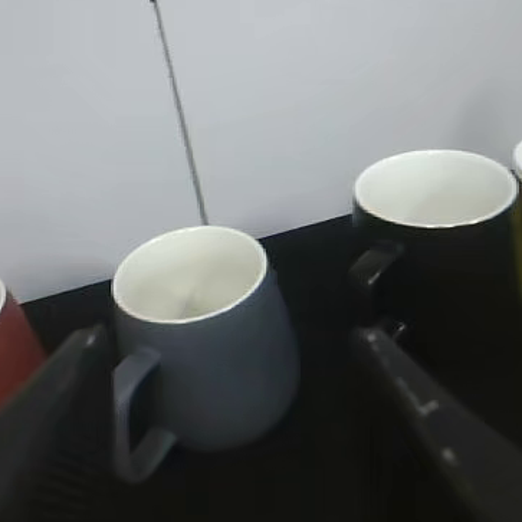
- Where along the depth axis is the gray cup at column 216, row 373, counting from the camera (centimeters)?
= 31.7
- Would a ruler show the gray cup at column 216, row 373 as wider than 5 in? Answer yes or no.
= no
